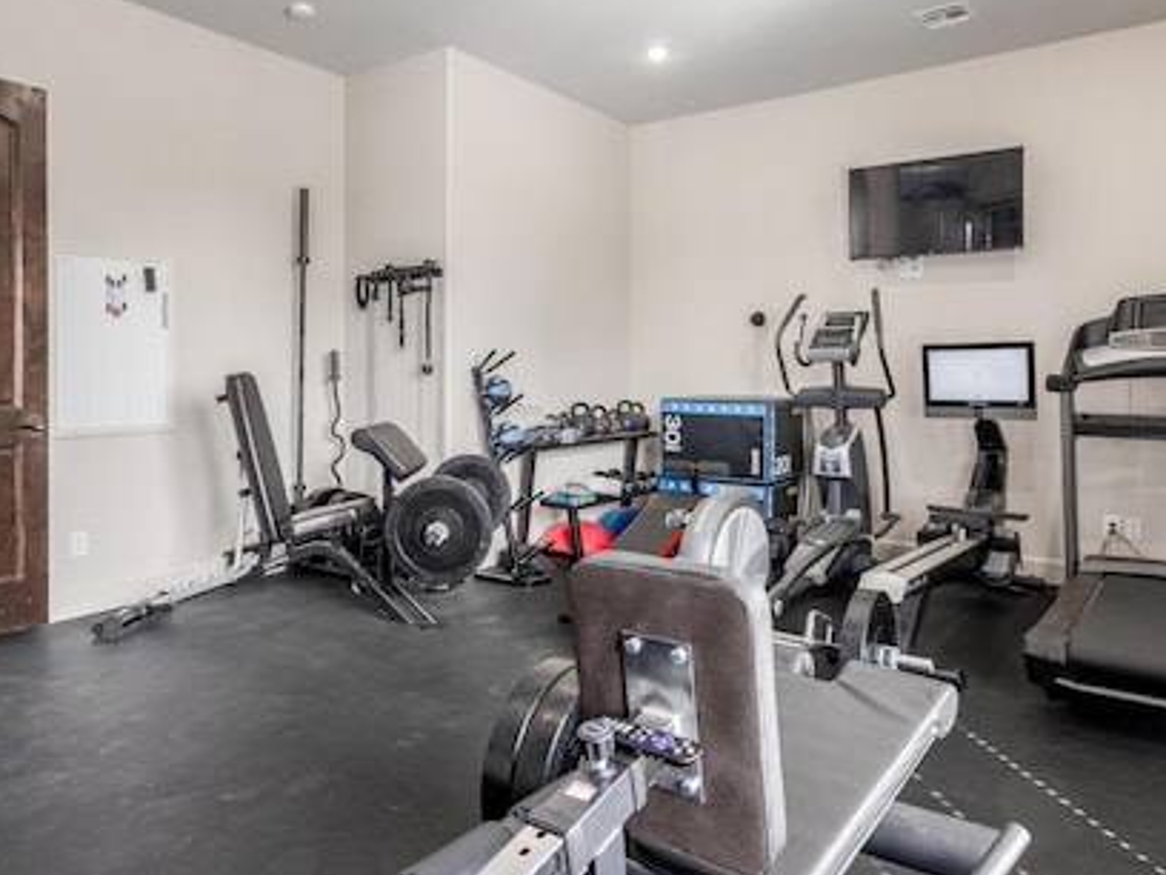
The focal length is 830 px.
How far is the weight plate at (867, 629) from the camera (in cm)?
270.1
